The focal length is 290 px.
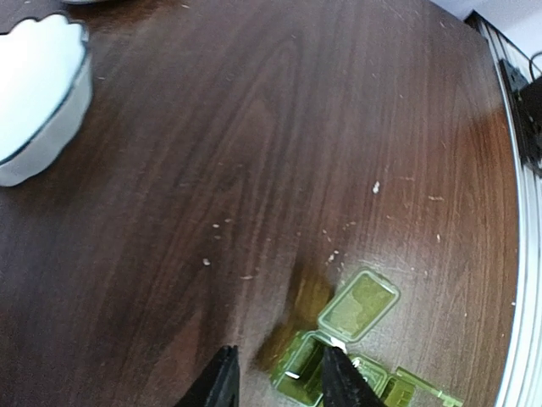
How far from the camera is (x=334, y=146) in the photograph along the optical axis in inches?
7.68

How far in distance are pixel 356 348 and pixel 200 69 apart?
224 millimetres

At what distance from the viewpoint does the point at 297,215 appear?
176 millimetres

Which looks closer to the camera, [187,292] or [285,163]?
[187,292]

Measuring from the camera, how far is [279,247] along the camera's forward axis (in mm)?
168

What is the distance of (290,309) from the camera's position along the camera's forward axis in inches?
6.28

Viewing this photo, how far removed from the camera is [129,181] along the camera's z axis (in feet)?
0.53

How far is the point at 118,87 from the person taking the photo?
0.573ft

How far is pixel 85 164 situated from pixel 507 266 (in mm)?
353

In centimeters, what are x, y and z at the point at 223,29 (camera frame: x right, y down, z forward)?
(-4.7, -15.7, 20.8)

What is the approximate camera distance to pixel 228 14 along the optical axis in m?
0.21

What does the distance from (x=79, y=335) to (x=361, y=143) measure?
0.23 metres

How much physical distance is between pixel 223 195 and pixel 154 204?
0.139ft

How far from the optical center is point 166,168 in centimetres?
16.7

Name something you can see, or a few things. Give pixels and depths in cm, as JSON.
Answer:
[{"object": "small white pill", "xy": [292, 375], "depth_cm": 13.9}]

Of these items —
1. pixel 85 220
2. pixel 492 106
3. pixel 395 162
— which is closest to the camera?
pixel 85 220

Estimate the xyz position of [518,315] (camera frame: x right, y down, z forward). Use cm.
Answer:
(23.0, 9.9, 19.4)

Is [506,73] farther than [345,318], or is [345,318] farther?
[506,73]
